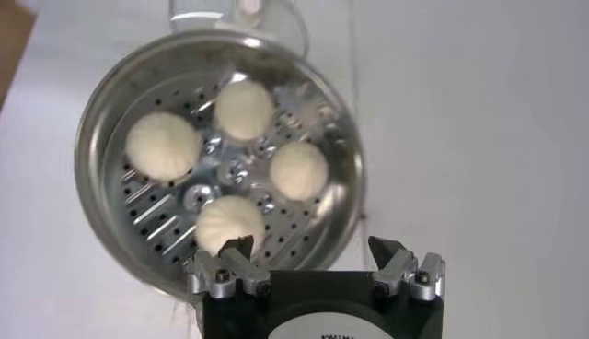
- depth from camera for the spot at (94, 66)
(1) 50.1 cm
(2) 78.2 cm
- (1) 50.1 cm
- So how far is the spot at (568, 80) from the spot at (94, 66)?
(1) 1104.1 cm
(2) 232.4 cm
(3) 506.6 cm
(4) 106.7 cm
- (4) 106.7 cm
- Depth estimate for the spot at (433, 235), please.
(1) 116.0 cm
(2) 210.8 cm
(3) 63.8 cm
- (3) 63.8 cm
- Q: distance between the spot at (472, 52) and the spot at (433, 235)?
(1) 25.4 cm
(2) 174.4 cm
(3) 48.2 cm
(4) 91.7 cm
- (3) 48.2 cm
